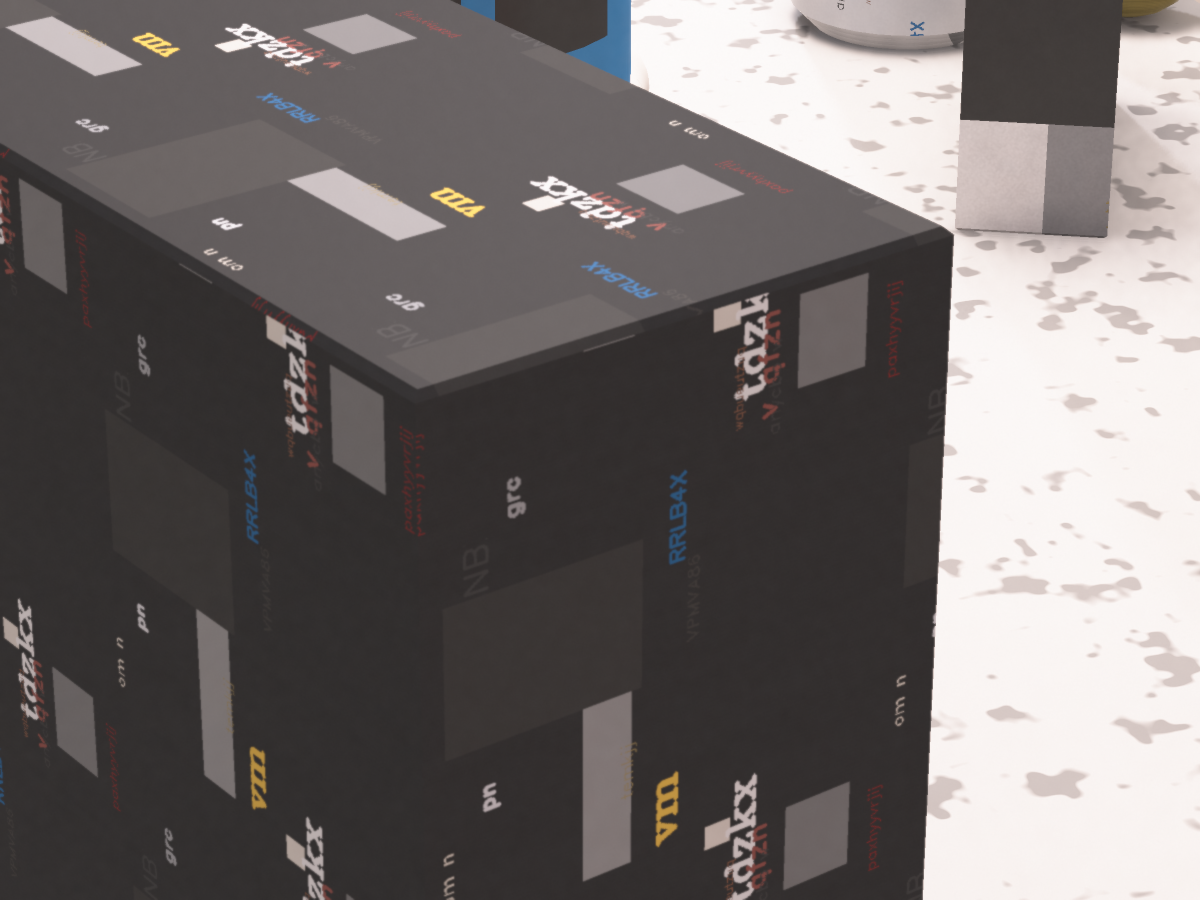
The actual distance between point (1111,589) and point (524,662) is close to forty-two centimetres.
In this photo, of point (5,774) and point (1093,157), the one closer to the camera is point (5,774).
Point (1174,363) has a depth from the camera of eighty-three centimetres.
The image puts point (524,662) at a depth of thirty-three centimetres.
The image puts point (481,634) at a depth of thirty-three centimetres.
